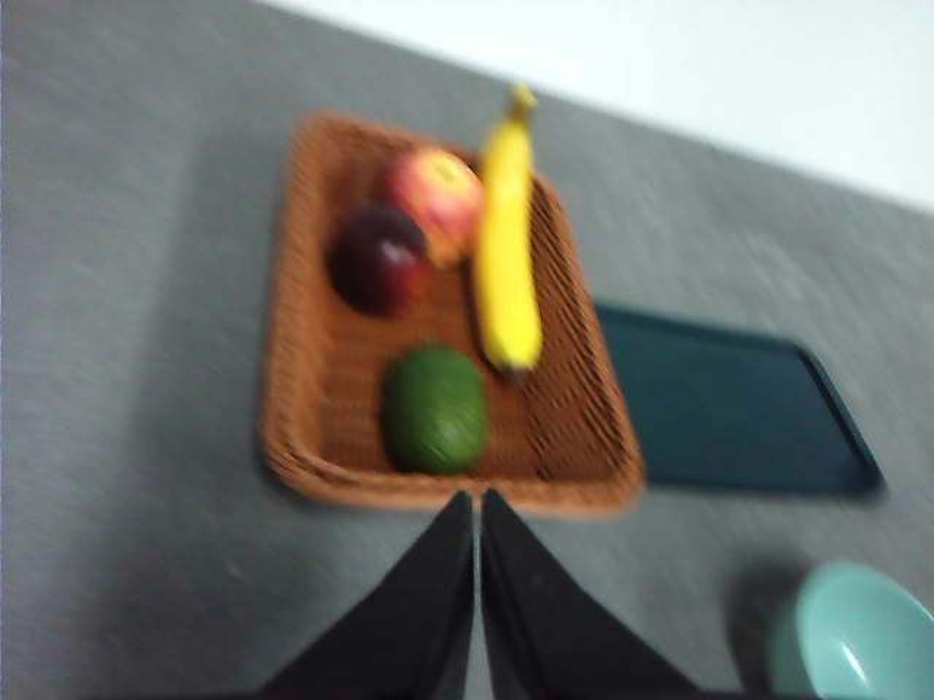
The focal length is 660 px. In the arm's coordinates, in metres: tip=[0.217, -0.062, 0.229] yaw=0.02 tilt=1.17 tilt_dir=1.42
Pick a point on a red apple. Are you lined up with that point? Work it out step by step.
Red apple: pixel (435, 197)
Spot straight below the gripper: below the image
Offset right in the image ≈ 0.018 m
Offset up in the image ≈ 0.300 m
Image right, in the arm's axes = (cos(yaw), sin(yaw)) = (cos(0.02), sin(0.02)) = (1.000, 0.020)
Image up, in the arm's axes = (-sin(yaw), cos(yaw)) = (-0.020, 1.000)
Move = offset right × image right + offset up × image up = 0.018 × (1.000, 0.020) + 0.300 × (-0.020, 1.000) = (0.012, 0.300) m
Target = tip + move = (0.217, -0.062) + (0.012, 0.300) = (0.229, 0.238) m
Distance to move = √(0.012² + 0.300²) = 0.300 m
Lined up (within 0.02 m)? 0.300 ≥ 0.02, so no
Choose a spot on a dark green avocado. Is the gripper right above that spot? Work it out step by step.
Dark green avocado: pixel (435, 410)
Spot straight below the gripper: below the image
Offset right in the image ≈ 0.032 m
Offset up in the image ≈ 0.145 m
Image right, in the arm's axes = (cos(yaw), sin(yaw)) = (cos(0.02), sin(0.02)) = (1.000, 0.020)
Image up, in the arm's axes = (-sin(yaw), cos(yaw)) = (-0.020, 1.000)
Move = offset right × image right + offset up × image up = 0.032 × (1.000, 0.020) + 0.145 × (-0.020, 1.000) = (0.029, 0.146) m
Target = tip + move = (0.217, -0.062) + (0.029, 0.146) = (0.246, 0.084) m
Distance to move = √(0.029² + 0.146²) = 0.149 m
Lined up (within 0.02 m)? 0.149 ≥ 0.02, so no
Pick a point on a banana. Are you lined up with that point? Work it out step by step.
Banana: pixel (507, 235)
Spot straight below the gripper: below the image
Offset right in the image ≈ 0.074 m
Offset up in the image ≈ 0.307 m
Image right, in the arm's axes = (cos(yaw), sin(yaw)) = (cos(0.02), sin(0.02)) = (1.000, 0.020)
Image up, in the arm's axes = (-sin(yaw), cos(yaw)) = (-0.020, 1.000)
Move = offset right × image right + offset up × image up = 0.074 × (1.000, 0.020) + 0.307 × (-0.020, 1.000) = (0.068, 0.308) m
Target = tip + move = (0.217, -0.062) + (0.068, 0.308) = (0.285, 0.246) m
Distance to move = √(0.068² + 0.308²) = 0.315 m
Lined up (within 0.02 m)? 0.315 ≥ 0.02, so no
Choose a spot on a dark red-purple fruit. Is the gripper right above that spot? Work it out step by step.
Dark red-purple fruit: pixel (377, 258)
Spot straight below the gripper: below the image
Offset right in the image ≈ -0.010 m
Offset up in the image ≈ 0.242 m
Image right, in the arm's axes = (cos(yaw), sin(yaw)) = (cos(0.02), sin(0.02)) = (1.000, 0.020)
Image up, in the arm's axes = (-sin(yaw), cos(yaw)) = (-0.020, 1.000)
Move = offset right × image right + offset up × image up = -0.010 × (1.000, 0.020) + 0.242 × (-0.020, 1.000) = (-0.015, 0.242) m
Target = tip + move = (0.217, -0.062) + (-0.015, 0.242) = (0.202, 0.180) m
Distance to move = √((-0.015)² + 0.242²) = 0.242 m
Lined up (within 0.02 m)? 0.242 ≥ 0.02, so no
